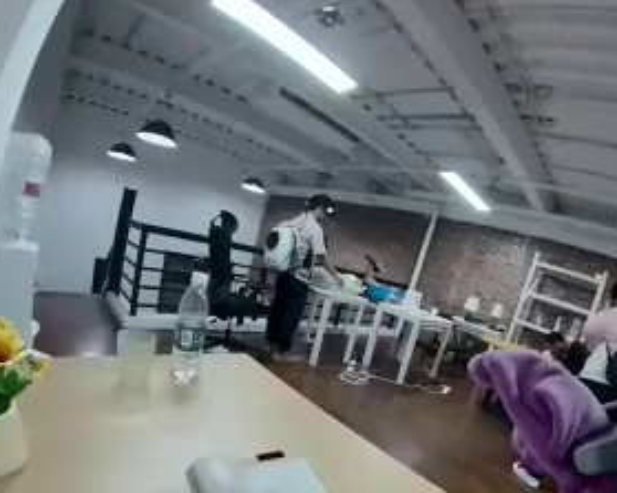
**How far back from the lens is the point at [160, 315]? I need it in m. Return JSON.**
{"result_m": 3.63}

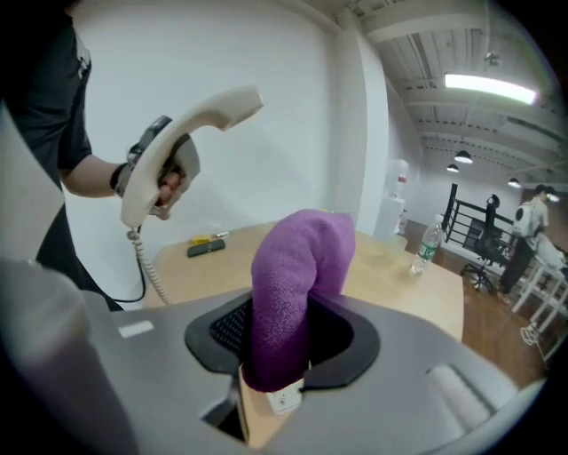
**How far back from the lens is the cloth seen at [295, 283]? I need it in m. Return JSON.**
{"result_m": 0.09}

